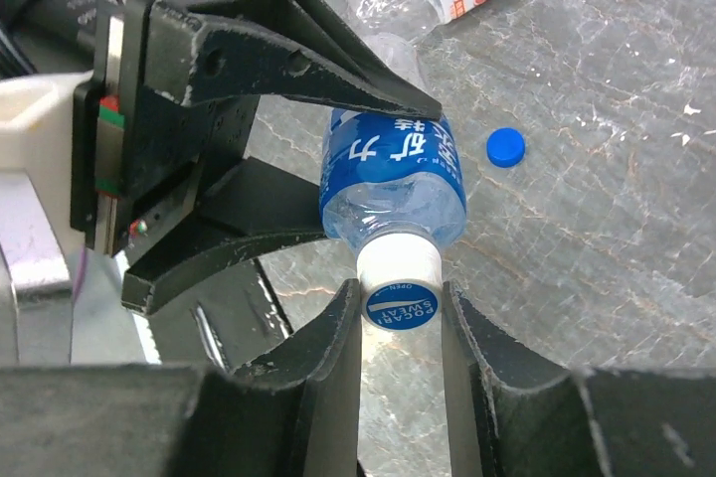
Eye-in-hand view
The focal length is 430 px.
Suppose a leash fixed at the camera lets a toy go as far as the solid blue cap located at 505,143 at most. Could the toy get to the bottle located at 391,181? yes
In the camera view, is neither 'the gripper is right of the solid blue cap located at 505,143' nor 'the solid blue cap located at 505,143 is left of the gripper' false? no
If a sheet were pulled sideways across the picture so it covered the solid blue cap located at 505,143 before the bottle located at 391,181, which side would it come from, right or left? right
